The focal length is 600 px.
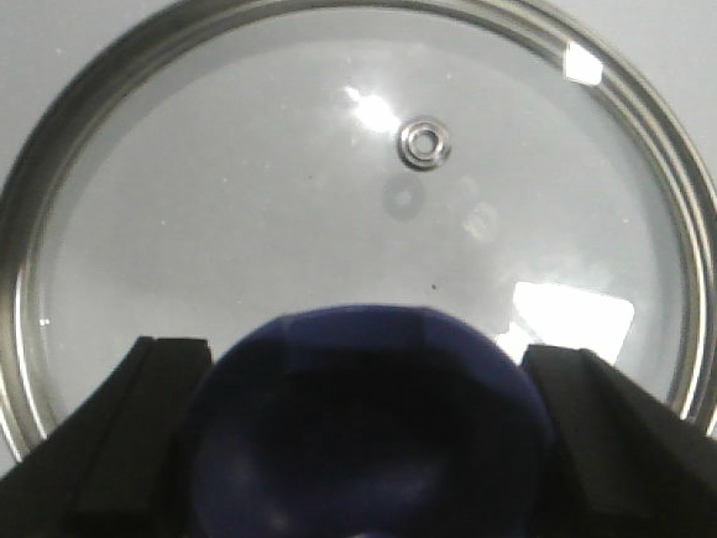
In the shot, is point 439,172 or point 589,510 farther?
point 439,172

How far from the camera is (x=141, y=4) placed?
130 mm

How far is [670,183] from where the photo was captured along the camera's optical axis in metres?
0.137

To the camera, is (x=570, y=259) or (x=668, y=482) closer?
(x=668, y=482)

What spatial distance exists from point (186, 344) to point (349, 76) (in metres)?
0.070

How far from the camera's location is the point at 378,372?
8.7 cm

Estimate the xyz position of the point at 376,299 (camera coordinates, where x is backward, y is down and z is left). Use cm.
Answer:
(-14.9, 0.8, -0.4)

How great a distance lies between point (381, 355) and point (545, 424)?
1.02 inches

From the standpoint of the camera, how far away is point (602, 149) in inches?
5.48

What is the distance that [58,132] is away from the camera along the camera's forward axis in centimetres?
13.5

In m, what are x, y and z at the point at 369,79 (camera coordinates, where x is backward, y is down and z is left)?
(-0.135, -0.042, -0.002)

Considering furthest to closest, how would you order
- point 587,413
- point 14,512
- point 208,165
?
1. point 208,165
2. point 587,413
3. point 14,512

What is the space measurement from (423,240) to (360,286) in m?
0.019

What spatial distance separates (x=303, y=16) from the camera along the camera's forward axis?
13.1 centimetres

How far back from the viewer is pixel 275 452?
0.088m

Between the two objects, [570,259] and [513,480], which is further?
[570,259]

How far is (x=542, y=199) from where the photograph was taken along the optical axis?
0.143 meters

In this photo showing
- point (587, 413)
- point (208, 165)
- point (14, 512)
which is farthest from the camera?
point (208, 165)

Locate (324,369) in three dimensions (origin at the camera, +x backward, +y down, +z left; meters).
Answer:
(-0.087, 0.014, 0.005)

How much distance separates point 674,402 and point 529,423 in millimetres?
86

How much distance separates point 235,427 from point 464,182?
0.081m

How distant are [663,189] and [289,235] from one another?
8.7 cm

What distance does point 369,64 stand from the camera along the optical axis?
5.27 inches
